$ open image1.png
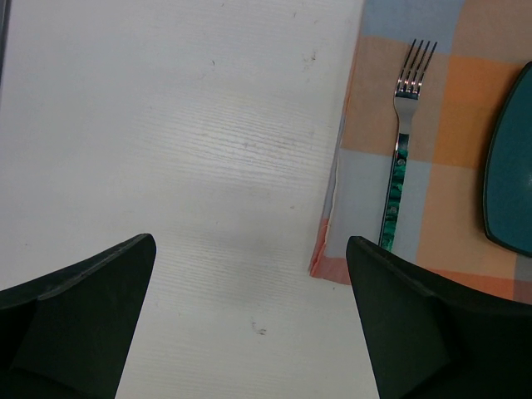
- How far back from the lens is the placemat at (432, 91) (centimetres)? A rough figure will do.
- about 31 centimetres
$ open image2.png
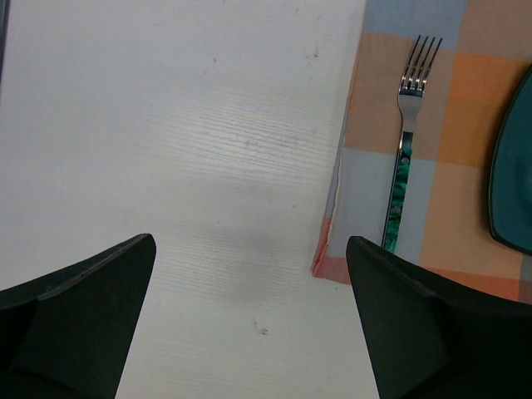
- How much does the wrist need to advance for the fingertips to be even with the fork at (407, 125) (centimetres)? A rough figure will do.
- about 17 centimetres
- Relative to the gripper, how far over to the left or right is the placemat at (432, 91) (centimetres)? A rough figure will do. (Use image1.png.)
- right by 17 centimetres
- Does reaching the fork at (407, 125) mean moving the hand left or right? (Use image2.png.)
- right
